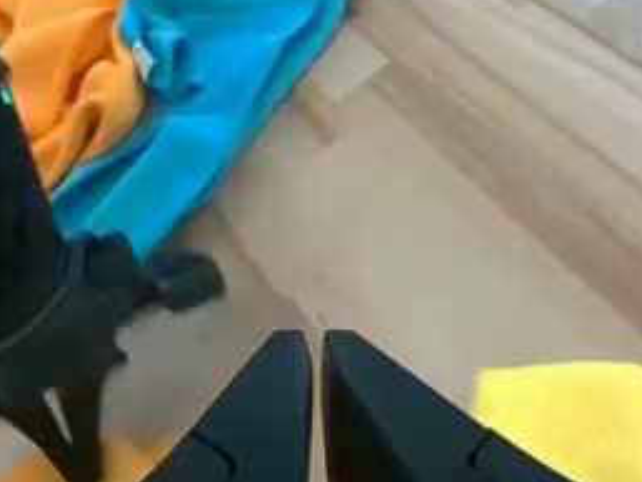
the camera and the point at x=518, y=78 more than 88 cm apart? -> no
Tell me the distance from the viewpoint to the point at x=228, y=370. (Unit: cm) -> 40.5 cm
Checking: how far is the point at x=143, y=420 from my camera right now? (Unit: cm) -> 40.6 cm
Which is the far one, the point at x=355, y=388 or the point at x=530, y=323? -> the point at x=530, y=323
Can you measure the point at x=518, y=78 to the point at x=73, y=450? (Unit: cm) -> 29.8 cm
